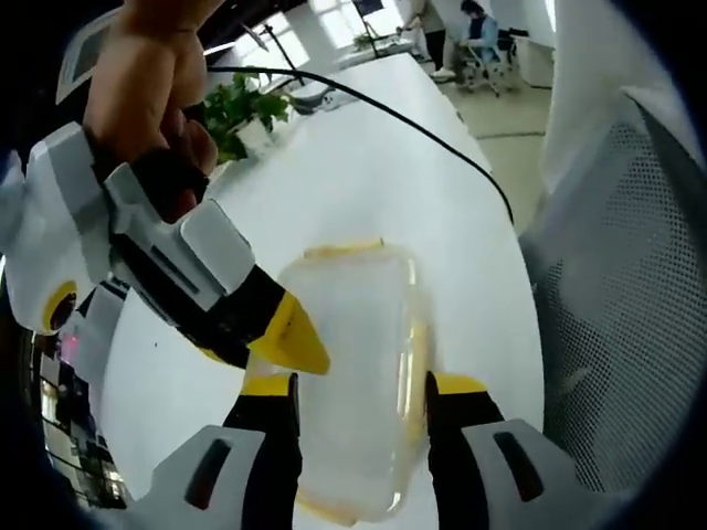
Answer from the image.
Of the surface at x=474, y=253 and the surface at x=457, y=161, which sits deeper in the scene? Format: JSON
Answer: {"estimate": "surface at x=457, y=161"}
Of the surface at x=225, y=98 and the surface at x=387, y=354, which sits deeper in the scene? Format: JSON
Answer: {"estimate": "surface at x=225, y=98"}
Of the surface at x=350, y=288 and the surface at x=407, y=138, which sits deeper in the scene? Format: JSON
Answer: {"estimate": "surface at x=407, y=138"}
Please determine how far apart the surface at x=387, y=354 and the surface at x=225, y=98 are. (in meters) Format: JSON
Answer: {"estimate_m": 0.673}
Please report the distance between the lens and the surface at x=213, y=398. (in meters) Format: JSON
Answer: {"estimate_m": 0.215}
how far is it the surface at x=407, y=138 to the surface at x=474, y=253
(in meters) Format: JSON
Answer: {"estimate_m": 0.260}
